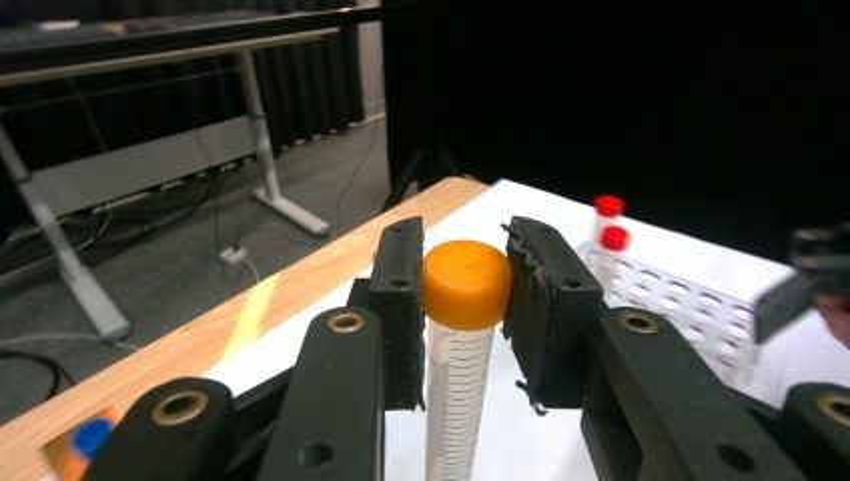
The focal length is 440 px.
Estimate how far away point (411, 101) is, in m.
1.511
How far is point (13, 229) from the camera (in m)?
1.633
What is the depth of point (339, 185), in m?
2.059
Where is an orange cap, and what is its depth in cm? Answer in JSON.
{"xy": [464, 283], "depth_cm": 8.5}
